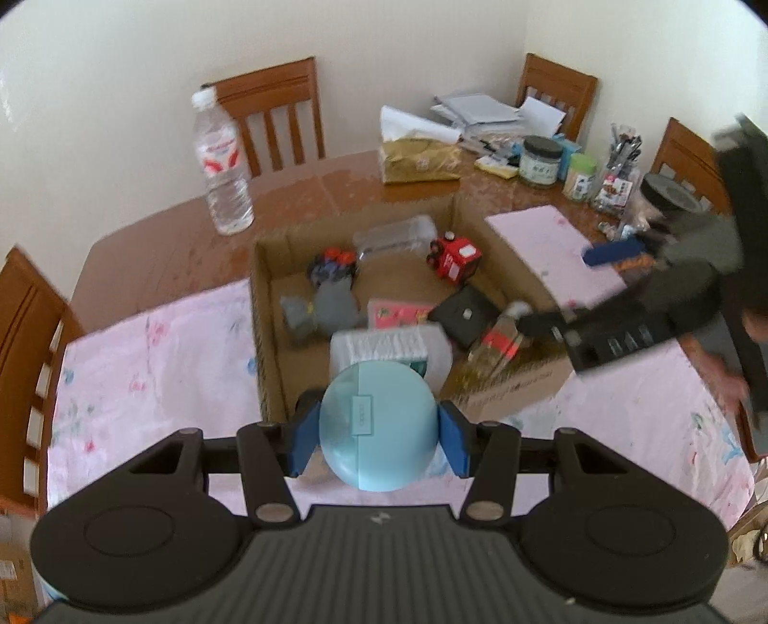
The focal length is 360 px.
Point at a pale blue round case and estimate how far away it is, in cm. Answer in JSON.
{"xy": [378, 425], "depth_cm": 12.9}
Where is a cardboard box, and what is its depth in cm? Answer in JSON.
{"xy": [262, 336], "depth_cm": 28.6}
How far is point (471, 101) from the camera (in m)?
1.177
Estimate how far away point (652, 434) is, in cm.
26.8
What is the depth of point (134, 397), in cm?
31.8
